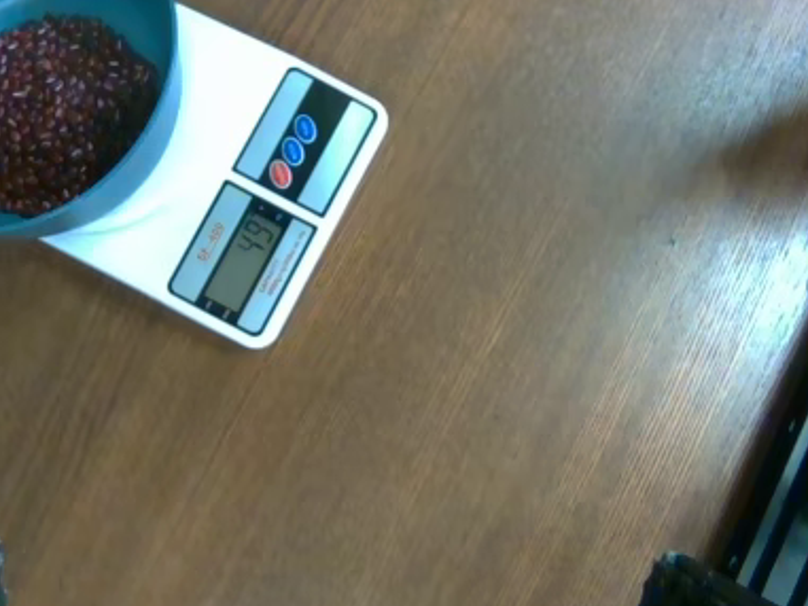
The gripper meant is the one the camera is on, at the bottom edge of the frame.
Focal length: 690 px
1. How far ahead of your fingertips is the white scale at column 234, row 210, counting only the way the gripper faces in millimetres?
290 mm.
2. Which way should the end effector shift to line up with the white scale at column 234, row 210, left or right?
Confirmed: left.
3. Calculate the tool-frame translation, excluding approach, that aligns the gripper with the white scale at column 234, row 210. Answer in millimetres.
Move 52 mm left and 27 mm down.
